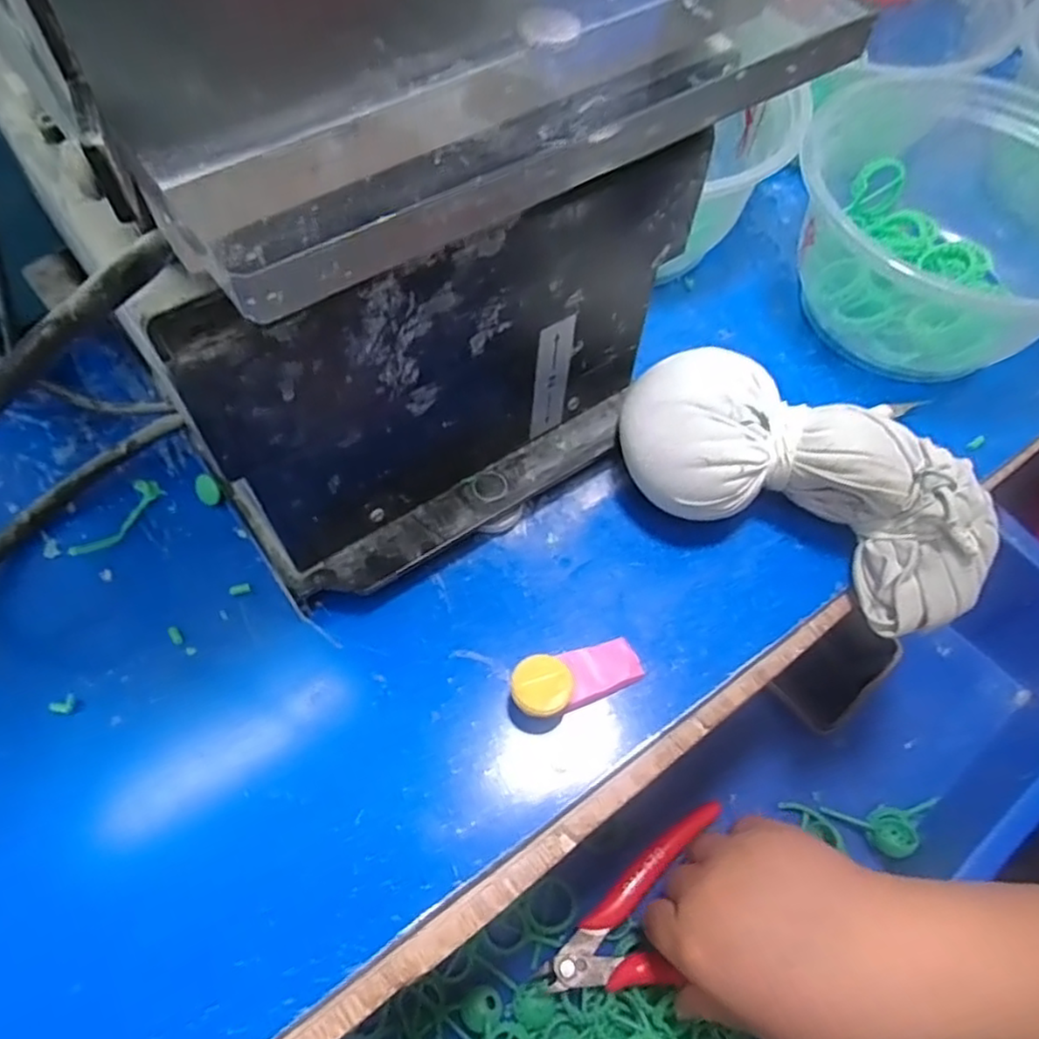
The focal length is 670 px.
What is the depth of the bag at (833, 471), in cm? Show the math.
Edges: (637, 378), (988, 578)
Actual span ≈ 14.5 cm
Apparent span = √((988 - 637)² + (578 - 378)²) = 404 px
Distance from the camera = focal length × actual span / apparent span = 670 × 14.5 / 404 = 24.0 cm
